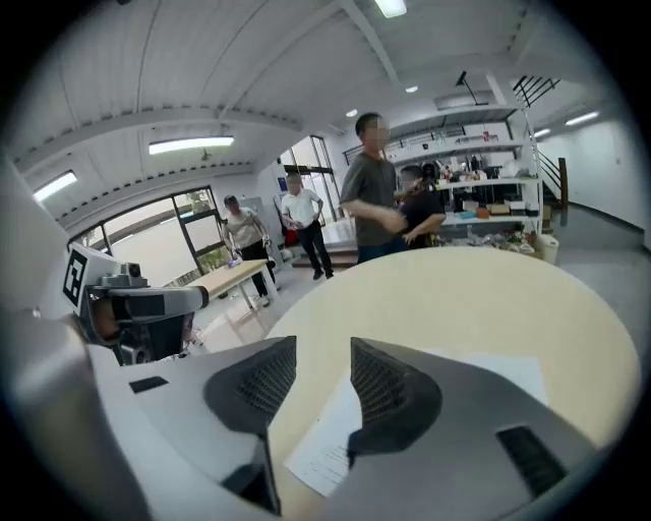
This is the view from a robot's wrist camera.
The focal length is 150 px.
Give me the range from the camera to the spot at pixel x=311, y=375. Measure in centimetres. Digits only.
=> 26.8
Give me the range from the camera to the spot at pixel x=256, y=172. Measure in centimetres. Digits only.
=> 359.4
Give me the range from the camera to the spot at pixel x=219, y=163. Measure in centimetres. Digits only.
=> 271.6
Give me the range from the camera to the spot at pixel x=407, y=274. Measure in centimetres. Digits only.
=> 51.2
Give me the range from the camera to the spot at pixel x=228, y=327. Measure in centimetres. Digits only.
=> 187.6
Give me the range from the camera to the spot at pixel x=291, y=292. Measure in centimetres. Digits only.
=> 240.5
